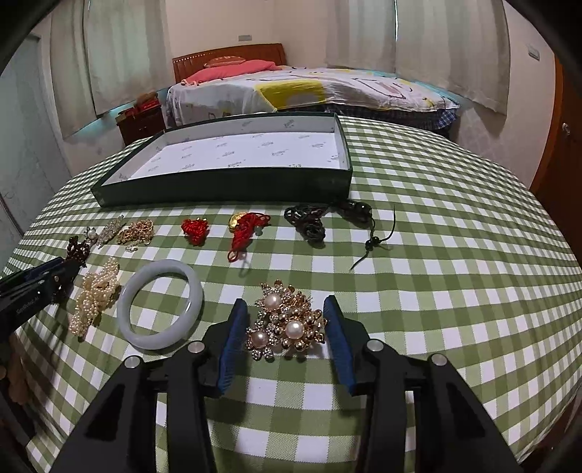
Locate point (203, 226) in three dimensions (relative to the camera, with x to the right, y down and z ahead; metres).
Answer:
(-0.065, -0.019, 0.174)

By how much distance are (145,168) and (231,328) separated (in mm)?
347

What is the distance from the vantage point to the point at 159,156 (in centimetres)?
33.0

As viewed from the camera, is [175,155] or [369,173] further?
[175,155]

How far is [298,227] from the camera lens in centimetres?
17.6

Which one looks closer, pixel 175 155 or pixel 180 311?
pixel 180 311

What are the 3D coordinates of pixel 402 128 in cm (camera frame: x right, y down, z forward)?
(29.8, -30.4, 44.0)

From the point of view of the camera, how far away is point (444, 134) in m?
1.08

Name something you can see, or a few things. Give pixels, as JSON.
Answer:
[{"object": "pale jade bangle", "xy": [160, 304]}]

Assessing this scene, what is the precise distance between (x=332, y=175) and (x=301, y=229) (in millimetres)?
51

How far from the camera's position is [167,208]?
213mm

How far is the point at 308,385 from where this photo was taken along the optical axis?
0.321 ft

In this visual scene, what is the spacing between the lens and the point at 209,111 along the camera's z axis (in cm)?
79.2

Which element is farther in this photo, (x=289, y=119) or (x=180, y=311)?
(x=289, y=119)

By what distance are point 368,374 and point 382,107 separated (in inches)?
36.96

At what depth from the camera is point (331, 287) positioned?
13.8 centimetres

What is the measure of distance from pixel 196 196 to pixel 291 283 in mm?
137

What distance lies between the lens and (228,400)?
9.3 cm
